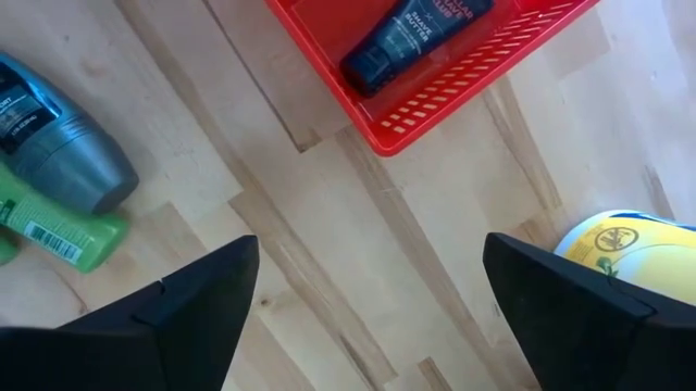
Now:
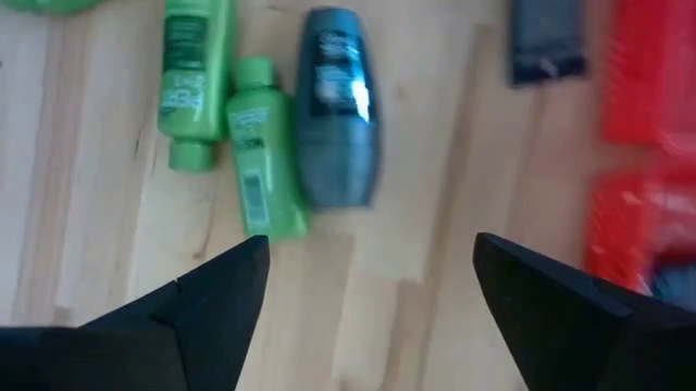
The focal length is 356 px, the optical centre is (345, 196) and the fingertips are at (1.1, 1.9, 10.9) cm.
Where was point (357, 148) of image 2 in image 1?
[75, 141]
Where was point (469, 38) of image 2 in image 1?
out of view
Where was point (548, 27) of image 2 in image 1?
out of view
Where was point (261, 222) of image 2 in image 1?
[76, 253]
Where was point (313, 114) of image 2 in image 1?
[10, 151]
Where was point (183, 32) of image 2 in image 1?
out of view
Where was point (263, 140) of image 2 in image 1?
[12, 199]
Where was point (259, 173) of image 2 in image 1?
[34, 223]
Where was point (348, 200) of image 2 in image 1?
[107, 182]
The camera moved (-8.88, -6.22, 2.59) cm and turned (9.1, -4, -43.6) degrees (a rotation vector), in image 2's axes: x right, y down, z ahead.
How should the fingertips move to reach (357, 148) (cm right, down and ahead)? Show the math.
Match in image 1: (75, 141)
Lens distortion: small
Corrected for the turn = (75, 141) rotated by (-9.1, 4, 43.6) degrees = (203, 47)
Disparity in x = 203 − 357 = -154 px
Pixels from centre = 203 − 345 = -142 px
Depth = (focal length × move right − pixels from centre × move ahead) / disparity = (356 × (-8.88) − (-142) × 2.59) / (-154) = (-3161.28 − (-367.78)) / (-154) = -2793.5 / (-154) = 18.1 cm
Right of the camera = (x − centre x) × depth / focal length = (357 − 345) × 18.1 / 356 = 0.6 cm
Down from the camera = (y − centre y) × depth / focal length = (148 − 196) × 18.1 / 356 = -2.4 cm
Offset = (right, down, depth) − fingertips = (0.6, -2.4, 18.1) − (1.1, 1.9, 10.9) = (-0.5, -4.3, 7.2) cm
Between the fingers? no
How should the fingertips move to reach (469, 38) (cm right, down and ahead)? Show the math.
Match in image 1: out of view, so can't triangulate
Estimated depth ≈ 20.1 cm
Right of the camera = (x − centre x) × depth / focal length = (469 − 345) × 20.1 / 356 = 7.0 cm
Down from the camera = (y − centre y) × depth / focal length = (38 − 196) × 20.1 / 356 = -8.9 cm
Offset = (right, down, depth) − fingertips = (7.0, -8.9, 20.1) − (1.1, 1.9, 10.9) = (5.9, -10.8, 9.2) cm
Between the fingers? no
